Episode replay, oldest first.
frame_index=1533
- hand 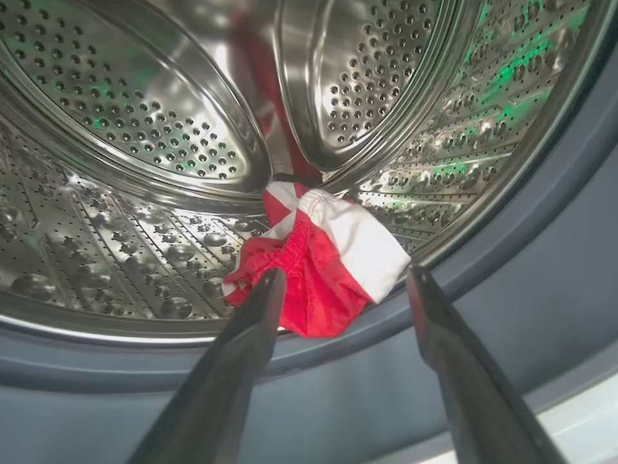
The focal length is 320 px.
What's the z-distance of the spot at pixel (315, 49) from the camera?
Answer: It's about 34.5 centimetres away.
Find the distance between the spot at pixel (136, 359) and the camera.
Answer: The spot at pixel (136, 359) sits about 18.2 centimetres away.
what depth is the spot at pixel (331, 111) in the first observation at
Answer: It's about 37.7 centimetres away.
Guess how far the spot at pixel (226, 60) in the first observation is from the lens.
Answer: Roughly 35.1 centimetres.
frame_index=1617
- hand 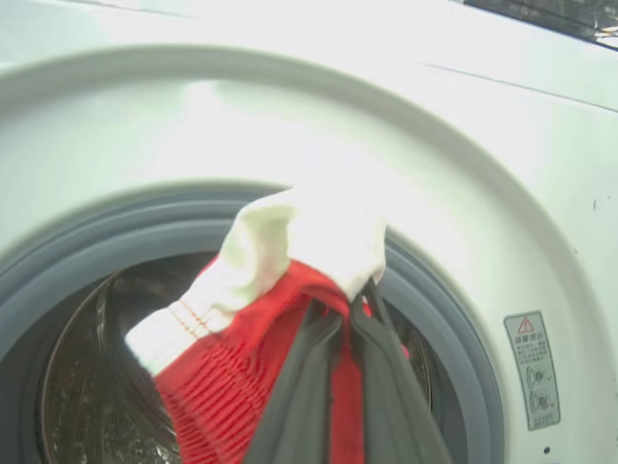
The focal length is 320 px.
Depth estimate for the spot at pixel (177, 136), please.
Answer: Close to 17.5 centimetres.
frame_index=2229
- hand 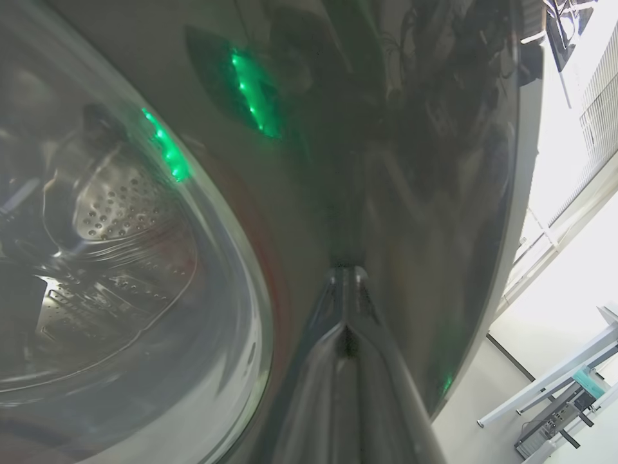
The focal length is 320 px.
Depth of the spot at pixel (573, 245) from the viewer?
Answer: 228.4 centimetres from the camera.
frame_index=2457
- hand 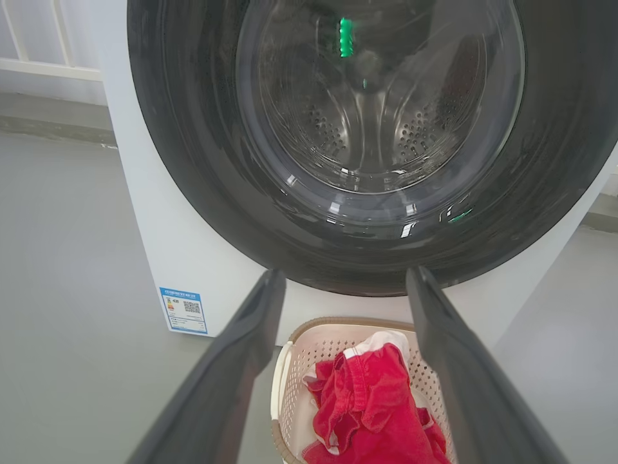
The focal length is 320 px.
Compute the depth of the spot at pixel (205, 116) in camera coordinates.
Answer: The camera is 36.2 centimetres from the spot at pixel (205, 116).
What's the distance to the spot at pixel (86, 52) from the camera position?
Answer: Somewhere near 127.4 centimetres.
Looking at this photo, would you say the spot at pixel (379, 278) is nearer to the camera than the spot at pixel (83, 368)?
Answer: yep
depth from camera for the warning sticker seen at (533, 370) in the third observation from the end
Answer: That's 17.9 centimetres.
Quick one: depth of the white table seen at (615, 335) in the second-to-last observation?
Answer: Maybe 107.4 centimetres.
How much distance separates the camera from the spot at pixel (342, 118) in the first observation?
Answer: Somewhere near 37.4 centimetres.
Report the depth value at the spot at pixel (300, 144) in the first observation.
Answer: It's about 39.7 centimetres away.
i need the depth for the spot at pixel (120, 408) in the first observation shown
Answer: The camera is 15.8 centimetres from the spot at pixel (120, 408) in the first observation shown.
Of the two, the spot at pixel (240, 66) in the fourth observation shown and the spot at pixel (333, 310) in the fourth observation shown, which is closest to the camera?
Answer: Going with the spot at pixel (240, 66) in the fourth observation shown.
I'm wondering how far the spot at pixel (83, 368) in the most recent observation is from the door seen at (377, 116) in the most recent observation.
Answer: Around 64.9 centimetres, point to point.
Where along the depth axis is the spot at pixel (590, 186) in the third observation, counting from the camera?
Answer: 231.5 centimetres, roughly.
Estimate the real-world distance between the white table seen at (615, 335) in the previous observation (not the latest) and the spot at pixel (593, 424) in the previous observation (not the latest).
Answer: It comes to 39.1 centimetres.
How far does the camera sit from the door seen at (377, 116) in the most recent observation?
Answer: Approximately 38.7 centimetres.
